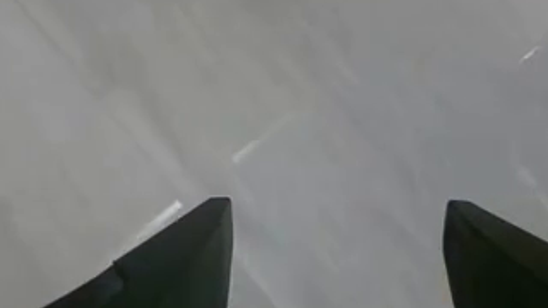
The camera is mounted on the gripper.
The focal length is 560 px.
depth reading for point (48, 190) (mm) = 186
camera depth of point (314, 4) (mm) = 239
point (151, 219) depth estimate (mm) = 191
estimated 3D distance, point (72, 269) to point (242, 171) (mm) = 65
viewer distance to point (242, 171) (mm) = 205
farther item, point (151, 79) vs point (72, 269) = point (151, 79)
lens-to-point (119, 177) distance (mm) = 193
